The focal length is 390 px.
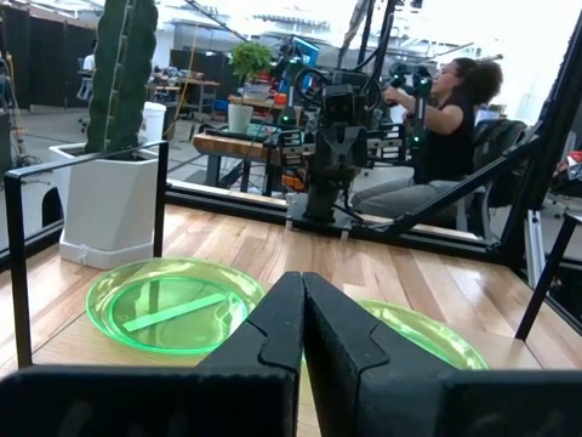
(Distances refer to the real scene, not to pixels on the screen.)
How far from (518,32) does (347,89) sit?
4.408 metres

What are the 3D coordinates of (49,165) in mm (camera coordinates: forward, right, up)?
(257, -165, 36)

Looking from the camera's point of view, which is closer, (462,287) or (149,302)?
(149,302)

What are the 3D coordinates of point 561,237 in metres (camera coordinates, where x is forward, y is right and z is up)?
(0.418, 0.279, -0.020)

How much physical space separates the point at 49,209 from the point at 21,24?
5380 millimetres

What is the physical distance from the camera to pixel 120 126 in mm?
486

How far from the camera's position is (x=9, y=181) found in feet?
0.748

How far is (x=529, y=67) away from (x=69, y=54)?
5461 mm

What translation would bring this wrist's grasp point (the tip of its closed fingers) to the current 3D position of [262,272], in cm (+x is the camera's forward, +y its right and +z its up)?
(46.6, -4.7, -5.9)

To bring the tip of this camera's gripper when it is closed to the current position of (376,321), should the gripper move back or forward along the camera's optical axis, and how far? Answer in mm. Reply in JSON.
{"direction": "back", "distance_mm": 34}

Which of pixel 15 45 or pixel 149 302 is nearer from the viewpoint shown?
pixel 149 302

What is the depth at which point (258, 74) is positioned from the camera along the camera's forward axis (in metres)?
1.978

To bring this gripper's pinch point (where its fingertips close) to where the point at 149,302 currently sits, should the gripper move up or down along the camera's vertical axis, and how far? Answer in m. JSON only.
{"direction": "down", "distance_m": 0.060}

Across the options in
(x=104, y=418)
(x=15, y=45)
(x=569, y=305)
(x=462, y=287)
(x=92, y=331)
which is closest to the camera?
(x=104, y=418)

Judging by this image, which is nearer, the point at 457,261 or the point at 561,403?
the point at 561,403

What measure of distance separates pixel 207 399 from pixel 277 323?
3.9cm

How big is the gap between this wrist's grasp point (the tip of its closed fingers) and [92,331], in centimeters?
27.3

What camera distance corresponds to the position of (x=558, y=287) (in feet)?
2.589

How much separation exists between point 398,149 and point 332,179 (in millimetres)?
164

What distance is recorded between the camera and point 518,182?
79.4cm

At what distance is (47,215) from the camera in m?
0.613

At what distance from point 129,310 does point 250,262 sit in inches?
10.64

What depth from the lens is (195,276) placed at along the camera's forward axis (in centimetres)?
41.3

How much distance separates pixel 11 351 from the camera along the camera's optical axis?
338 mm

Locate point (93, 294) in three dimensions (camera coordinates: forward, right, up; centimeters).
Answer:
(34.3, -17.8, -6.8)

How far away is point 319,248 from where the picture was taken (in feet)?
2.329

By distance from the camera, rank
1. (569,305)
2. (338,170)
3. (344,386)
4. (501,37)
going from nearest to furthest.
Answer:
(344,386) → (338,170) → (569,305) → (501,37)
